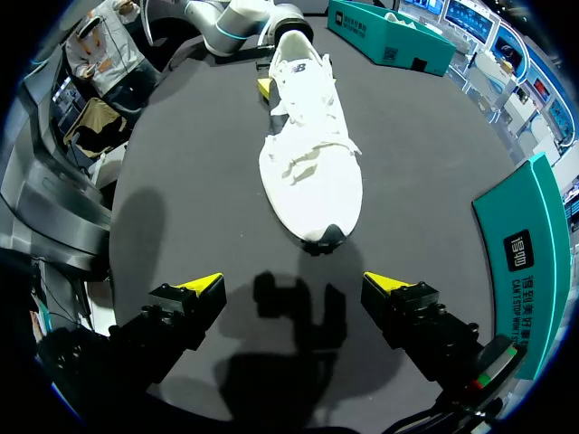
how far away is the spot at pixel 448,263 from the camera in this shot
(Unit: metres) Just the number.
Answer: 0.189
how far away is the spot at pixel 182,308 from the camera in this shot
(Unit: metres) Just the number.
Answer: 0.059
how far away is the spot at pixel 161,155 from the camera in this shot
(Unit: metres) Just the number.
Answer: 0.266
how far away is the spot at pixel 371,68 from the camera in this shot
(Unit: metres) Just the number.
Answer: 0.350
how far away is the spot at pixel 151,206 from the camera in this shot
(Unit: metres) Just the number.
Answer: 0.232
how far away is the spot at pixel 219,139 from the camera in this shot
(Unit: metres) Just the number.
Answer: 0.269
